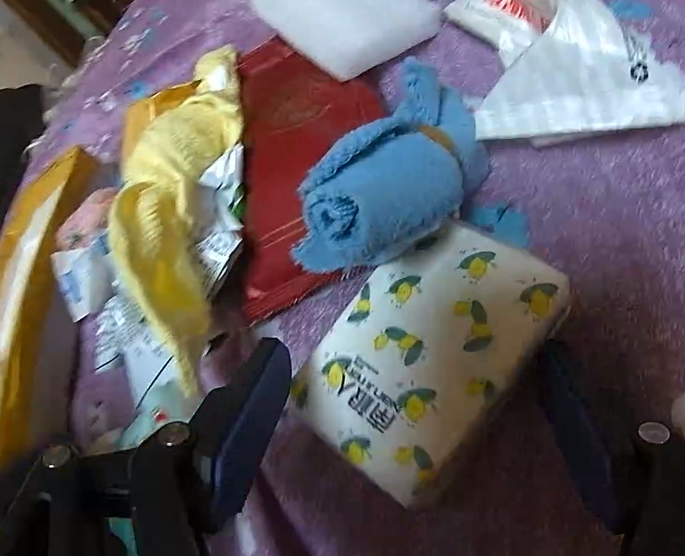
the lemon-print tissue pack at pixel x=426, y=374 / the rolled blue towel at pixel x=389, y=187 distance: 5 cm
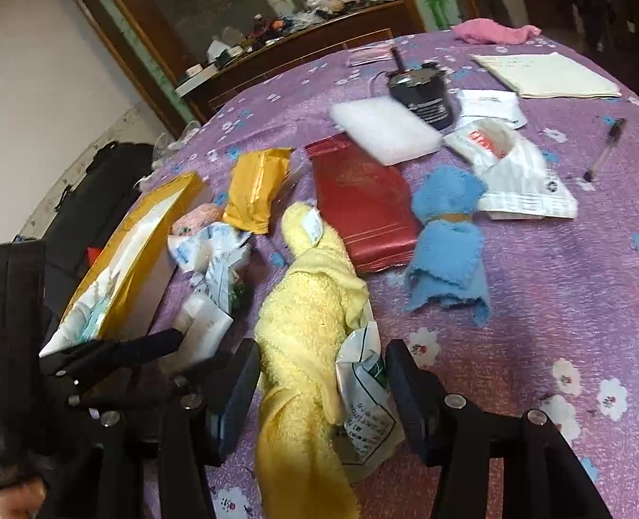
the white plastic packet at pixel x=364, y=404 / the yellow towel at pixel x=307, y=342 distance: 3 cm
